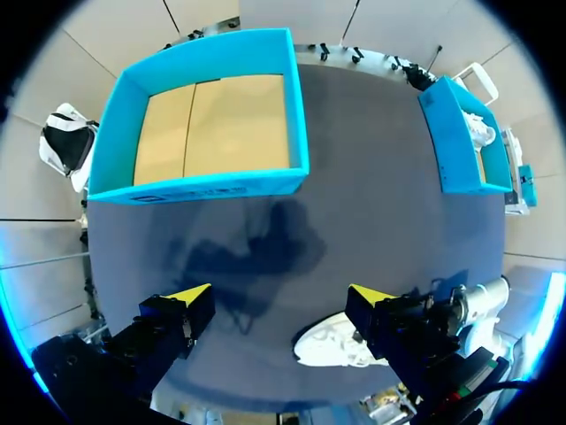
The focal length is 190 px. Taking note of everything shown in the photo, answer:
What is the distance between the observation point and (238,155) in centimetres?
33.6

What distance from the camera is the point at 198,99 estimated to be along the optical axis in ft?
1.095

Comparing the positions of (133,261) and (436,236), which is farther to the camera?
(436,236)

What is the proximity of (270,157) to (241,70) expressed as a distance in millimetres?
226

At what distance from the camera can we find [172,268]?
0.332 metres

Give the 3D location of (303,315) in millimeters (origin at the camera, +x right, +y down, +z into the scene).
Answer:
(45, 201, 342)

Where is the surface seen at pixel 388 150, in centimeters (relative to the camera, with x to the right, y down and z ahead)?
(24.3, -15.1, 35.5)

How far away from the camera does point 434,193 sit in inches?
14.18

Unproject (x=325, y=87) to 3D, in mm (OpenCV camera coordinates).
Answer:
(103, -301, 351)

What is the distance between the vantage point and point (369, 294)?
0.086 meters

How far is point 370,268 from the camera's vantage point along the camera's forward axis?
34.9cm

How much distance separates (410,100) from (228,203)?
0.564 meters

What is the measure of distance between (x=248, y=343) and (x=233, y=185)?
13.03 inches

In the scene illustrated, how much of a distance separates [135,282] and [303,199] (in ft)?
1.420

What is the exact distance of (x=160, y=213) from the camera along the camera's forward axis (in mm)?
332

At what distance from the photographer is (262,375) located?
1.095 feet

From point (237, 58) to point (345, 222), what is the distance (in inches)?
16.04

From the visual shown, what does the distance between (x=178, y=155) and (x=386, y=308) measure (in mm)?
408

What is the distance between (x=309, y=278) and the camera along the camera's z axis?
34.3 centimetres

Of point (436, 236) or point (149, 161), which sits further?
point (436, 236)
